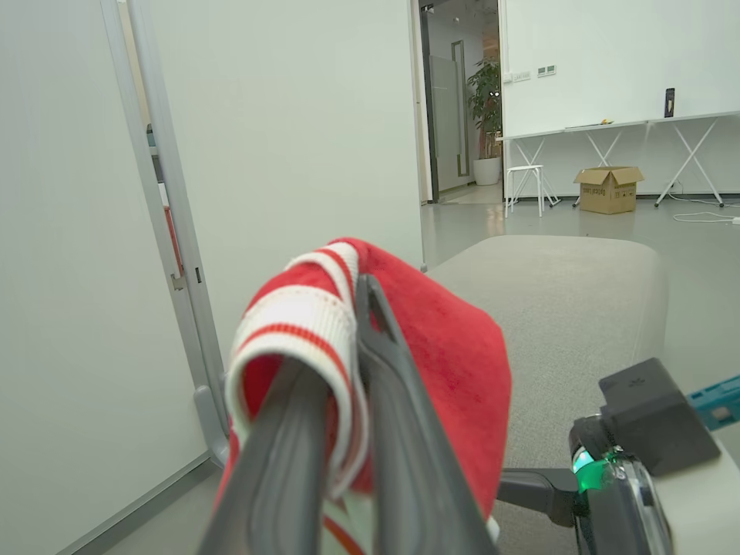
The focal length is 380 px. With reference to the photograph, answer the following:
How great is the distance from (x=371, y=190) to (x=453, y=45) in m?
3.859

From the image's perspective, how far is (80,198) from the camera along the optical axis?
596mm

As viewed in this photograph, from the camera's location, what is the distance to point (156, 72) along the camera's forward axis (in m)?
0.668

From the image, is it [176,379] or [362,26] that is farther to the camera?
[362,26]

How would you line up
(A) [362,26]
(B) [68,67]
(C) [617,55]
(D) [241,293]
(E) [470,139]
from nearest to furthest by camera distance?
(B) [68,67]
(D) [241,293]
(A) [362,26]
(C) [617,55]
(E) [470,139]

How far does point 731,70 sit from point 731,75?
3.2 centimetres

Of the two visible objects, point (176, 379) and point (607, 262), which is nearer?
point (176, 379)

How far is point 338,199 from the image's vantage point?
1109mm

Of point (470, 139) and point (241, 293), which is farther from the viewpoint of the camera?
point (470, 139)

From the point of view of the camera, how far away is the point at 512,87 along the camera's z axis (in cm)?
319.3

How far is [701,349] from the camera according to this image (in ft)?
3.965

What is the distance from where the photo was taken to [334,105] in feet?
3.463

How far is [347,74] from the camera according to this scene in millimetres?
1082

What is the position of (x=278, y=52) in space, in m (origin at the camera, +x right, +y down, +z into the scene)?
(-0.221, -0.549, 0.884)

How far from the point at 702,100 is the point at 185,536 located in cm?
358.6

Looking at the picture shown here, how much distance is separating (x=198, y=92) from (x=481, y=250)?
84.8cm

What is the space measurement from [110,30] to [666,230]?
2.807 meters

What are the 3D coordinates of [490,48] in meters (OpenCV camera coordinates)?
(1.356, -2.571, 4.252)

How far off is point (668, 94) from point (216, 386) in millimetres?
3339

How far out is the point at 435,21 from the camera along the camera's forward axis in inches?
153.79

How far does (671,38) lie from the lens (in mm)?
2520

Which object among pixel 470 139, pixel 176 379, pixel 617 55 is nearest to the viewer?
pixel 176 379

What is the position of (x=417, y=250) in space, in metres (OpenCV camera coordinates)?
(0.184, -0.105, 1.499)
